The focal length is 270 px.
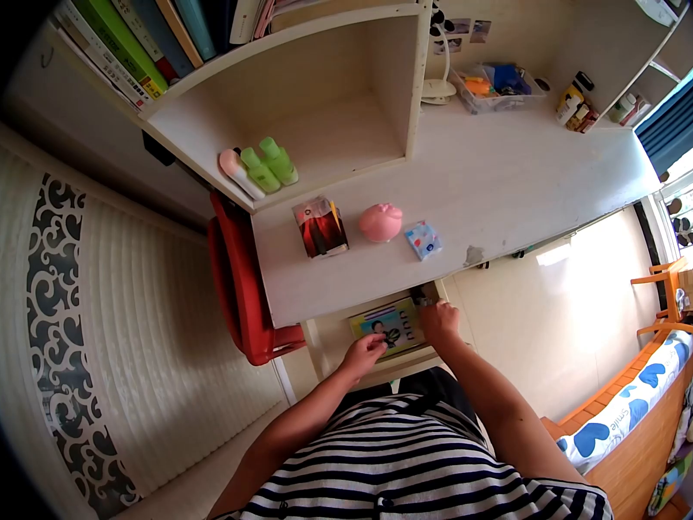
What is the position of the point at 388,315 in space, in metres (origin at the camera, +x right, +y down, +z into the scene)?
(0.108, 0.143, 0.673)

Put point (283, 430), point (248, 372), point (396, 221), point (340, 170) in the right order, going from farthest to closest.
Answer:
1. point (248, 372)
2. point (340, 170)
3. point (396, 221)
4. point (283, 430)

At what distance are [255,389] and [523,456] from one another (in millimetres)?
1015

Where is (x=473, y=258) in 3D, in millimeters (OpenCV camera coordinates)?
(272, -3, 531)

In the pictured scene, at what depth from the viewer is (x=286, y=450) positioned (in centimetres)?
31.3

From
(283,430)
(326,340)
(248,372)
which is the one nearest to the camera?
(283,430)

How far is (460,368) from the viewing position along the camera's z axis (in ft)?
1.340

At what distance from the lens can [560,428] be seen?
0.805 metres

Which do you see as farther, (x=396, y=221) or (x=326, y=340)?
(x=326, y=340)

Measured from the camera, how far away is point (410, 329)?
0.660m

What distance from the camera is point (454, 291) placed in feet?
4.251

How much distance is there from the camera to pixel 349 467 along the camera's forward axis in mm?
226

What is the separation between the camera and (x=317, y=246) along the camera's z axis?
0.490m

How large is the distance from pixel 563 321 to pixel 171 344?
1788 millimetres

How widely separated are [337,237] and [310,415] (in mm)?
320

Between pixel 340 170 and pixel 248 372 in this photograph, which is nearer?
pixel 340 170

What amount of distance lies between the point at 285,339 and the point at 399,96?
0.705 meters

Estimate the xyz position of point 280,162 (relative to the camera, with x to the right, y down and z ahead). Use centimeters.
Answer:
(-13.8, -19.8, 51.2)

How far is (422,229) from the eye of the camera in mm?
542

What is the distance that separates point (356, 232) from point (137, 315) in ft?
2.018

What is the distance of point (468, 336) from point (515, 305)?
30.5cm

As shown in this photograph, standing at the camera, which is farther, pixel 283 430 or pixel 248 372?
pixel 248 372

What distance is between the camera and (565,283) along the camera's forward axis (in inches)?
44.96
